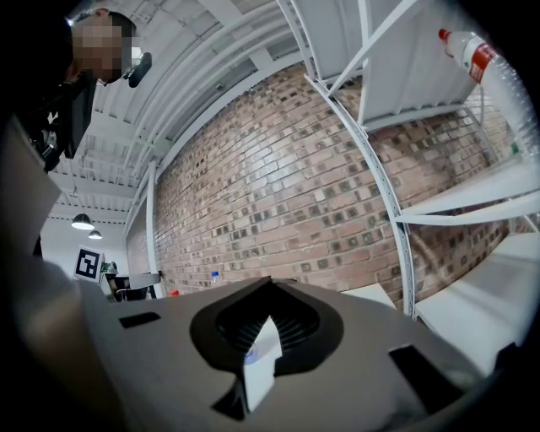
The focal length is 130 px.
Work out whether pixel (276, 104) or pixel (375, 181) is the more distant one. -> Pixel (276, 104), I'd say.
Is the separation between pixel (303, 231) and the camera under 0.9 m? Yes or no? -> yes
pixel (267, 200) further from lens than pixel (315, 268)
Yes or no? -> yes
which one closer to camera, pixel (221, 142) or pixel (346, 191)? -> That's pixel (346, 191).
